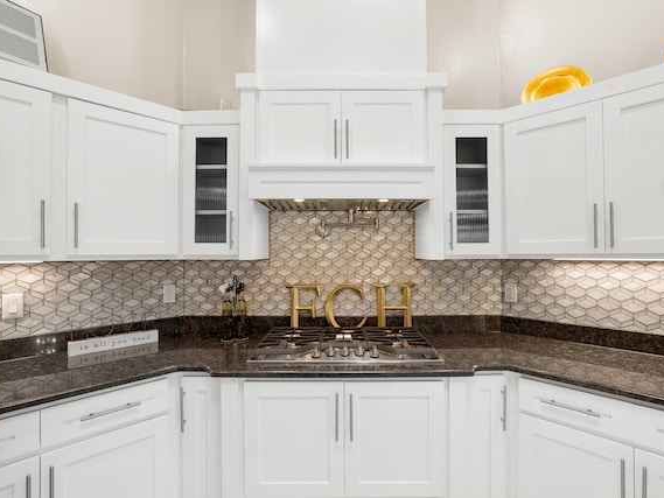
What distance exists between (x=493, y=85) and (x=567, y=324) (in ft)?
5.14

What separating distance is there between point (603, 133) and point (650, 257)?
1.88 feet

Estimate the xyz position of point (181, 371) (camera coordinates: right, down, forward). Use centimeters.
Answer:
(-68, 55, 175)

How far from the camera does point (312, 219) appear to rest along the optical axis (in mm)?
2430

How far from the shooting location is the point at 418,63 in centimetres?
199

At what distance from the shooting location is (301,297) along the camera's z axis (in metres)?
2.44

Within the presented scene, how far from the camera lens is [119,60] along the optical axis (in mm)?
2290

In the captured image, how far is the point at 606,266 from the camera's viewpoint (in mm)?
1982

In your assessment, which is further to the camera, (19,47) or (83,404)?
(19,47)

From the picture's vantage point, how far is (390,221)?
2.42 m

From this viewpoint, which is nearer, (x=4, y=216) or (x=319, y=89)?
(x=4, y=216)

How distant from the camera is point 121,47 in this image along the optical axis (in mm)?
2302

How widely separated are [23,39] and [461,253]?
2.40 meters

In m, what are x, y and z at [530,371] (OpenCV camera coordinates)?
(0.86, 0.53, 1.64)

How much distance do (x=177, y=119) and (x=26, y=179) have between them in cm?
77

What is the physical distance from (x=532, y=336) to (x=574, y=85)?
1.42m

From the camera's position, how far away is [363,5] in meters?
2.02

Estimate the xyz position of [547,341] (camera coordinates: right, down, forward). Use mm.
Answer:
(1231, 525, 2150)

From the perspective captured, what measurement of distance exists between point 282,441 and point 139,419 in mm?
615

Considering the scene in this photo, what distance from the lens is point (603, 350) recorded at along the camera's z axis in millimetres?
1925

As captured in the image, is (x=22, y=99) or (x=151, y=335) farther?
(x=151, y=335)
